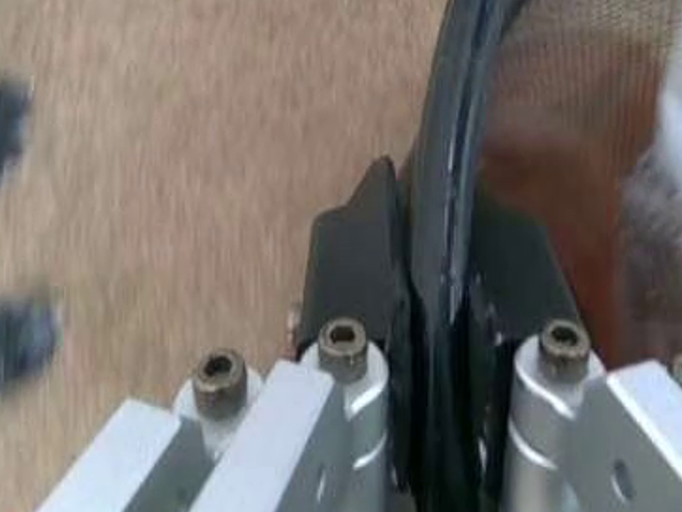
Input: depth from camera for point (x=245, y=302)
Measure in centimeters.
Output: 37.2 centimeters
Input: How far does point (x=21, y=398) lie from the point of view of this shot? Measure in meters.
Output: 0.354 meters
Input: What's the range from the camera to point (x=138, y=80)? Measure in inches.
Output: 14.9 inches
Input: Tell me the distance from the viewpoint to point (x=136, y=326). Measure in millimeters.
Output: 364 millimeters
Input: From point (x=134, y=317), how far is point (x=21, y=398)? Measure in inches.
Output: 2.7 inches
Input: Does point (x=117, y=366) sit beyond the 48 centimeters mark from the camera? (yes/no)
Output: no
